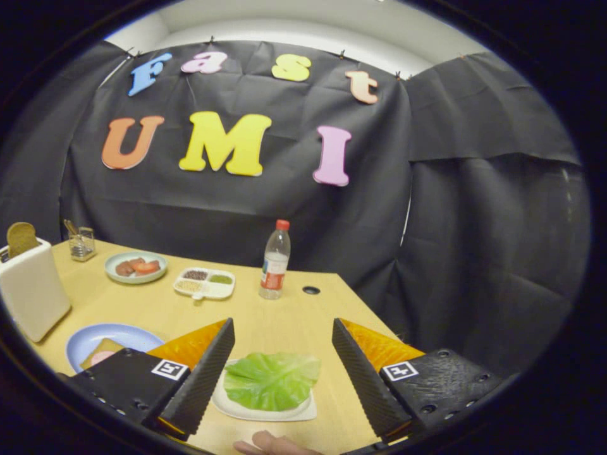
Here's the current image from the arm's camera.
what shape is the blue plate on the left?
the blue plate looks round.
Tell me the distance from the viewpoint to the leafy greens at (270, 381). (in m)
It's roughly 0.198 m from the lens.
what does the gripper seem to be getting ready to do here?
it looks like a food prep task, maybe making a sandwich with the items laid out on the table.
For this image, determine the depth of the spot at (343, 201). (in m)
It's about 0.888 m away.
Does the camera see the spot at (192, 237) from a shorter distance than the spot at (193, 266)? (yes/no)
no
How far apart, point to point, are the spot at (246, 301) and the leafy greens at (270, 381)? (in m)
Around 0.281 m, point to point.
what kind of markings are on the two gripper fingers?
each one has a small black and white square marker on it.
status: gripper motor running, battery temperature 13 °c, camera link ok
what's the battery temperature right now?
the battery temperature is 13 °c.
